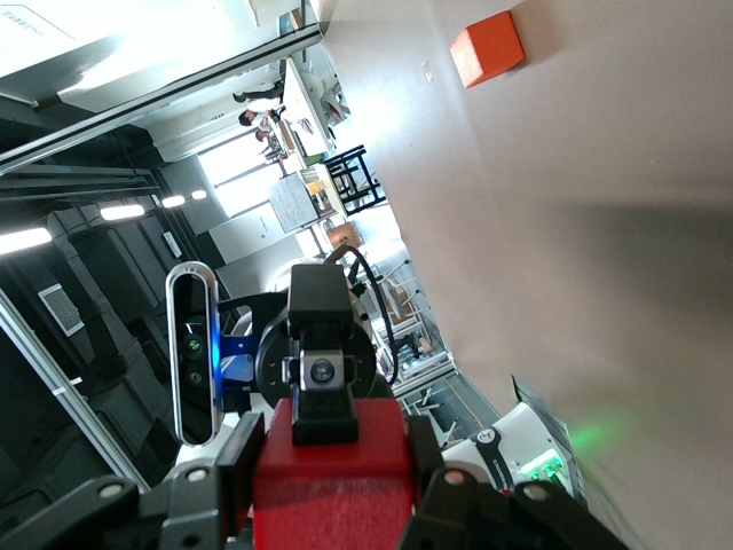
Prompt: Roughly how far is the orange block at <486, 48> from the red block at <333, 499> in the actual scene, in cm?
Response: 42.7 cm

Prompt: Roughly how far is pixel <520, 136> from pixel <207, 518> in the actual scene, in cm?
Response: 50.5 cm

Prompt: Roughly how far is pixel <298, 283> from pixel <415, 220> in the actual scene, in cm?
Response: 98.6 cm

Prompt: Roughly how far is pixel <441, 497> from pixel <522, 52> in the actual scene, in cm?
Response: 44.4 cm

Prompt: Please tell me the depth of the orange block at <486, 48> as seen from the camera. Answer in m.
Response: 0.423 m

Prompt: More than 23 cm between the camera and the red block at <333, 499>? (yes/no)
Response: No

